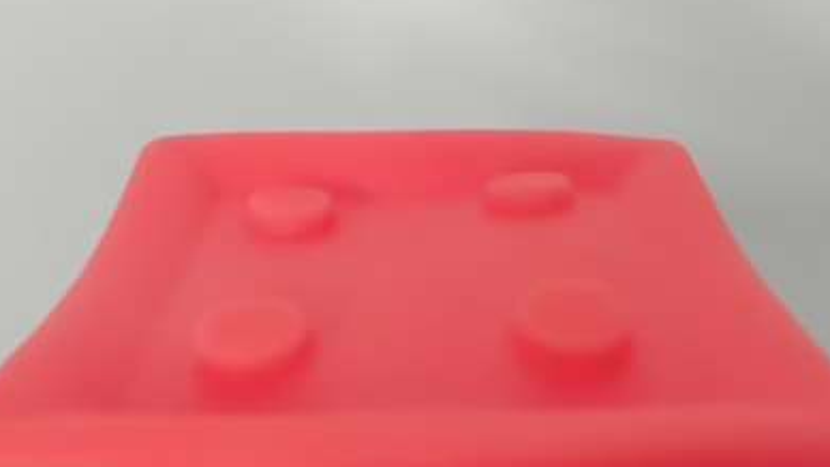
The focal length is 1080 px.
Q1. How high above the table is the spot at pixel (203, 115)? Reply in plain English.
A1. Relative to the table, the height of the spot at pixel (203, 115) is 0.000 metres.

